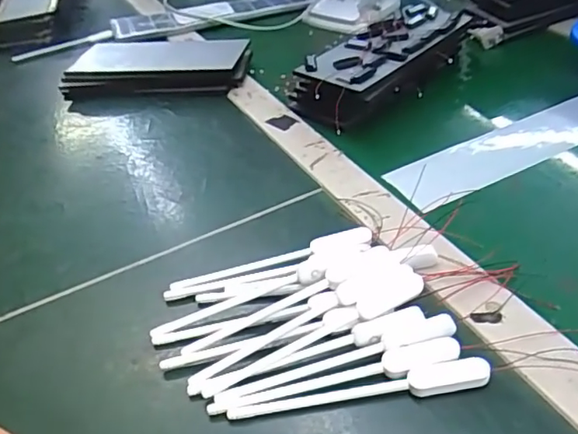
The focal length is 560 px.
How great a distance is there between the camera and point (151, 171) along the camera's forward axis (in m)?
0.512

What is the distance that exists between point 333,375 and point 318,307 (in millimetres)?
47

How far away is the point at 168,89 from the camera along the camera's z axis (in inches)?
24.55

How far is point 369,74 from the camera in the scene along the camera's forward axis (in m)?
0.503

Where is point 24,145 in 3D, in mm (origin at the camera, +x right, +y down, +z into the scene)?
(-267, -72, 575)

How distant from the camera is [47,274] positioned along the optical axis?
416 millimetres

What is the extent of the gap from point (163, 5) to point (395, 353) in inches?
27.28

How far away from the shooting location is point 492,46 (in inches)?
25.74

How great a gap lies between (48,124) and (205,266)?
301 millimetres

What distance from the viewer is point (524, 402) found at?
0.970 ft

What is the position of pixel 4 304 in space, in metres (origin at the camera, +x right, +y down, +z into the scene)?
(-0.199, 0.061, 0.399)

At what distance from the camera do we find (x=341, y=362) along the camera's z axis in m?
0.324

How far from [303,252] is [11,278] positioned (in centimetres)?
21.7

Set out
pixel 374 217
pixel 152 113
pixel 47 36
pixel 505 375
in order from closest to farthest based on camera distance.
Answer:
pixel 505 375, pixel 374 217, pixel 152 113, pixel 47 36

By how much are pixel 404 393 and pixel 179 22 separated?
2.081ft

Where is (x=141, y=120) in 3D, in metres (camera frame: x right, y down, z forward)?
(-0.153, -0.100, 0.589)

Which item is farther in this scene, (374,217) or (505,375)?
(374,217)

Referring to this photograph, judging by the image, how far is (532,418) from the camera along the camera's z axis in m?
0.289

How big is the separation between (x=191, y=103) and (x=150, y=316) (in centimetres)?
30.0

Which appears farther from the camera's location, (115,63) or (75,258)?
(115,63)

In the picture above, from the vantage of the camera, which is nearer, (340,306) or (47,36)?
(340,306)

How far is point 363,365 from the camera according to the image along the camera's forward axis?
31.9 cm

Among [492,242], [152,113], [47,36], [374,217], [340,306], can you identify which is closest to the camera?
[340,306]
